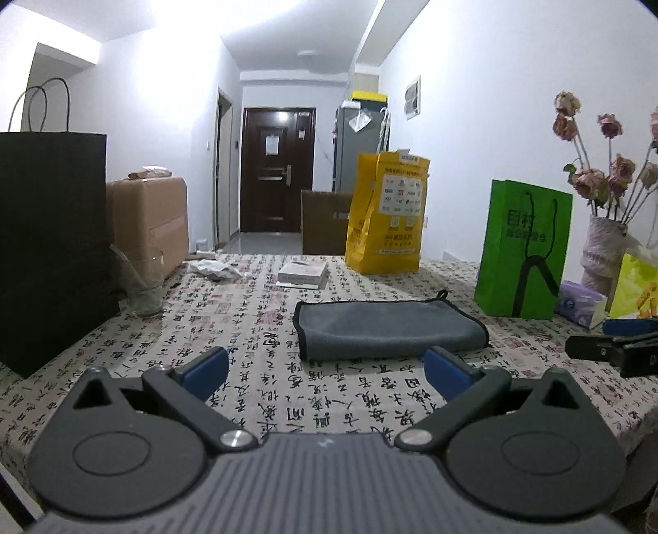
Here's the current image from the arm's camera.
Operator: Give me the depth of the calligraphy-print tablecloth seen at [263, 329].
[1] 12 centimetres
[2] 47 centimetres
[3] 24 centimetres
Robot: 2
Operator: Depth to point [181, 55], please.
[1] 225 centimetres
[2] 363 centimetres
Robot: 1
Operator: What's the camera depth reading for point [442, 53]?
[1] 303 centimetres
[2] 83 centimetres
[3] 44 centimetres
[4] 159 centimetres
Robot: 4
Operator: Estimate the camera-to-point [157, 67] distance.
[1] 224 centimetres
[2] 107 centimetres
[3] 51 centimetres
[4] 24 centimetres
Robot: 1
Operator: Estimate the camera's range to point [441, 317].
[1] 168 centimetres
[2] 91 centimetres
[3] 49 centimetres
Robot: 3
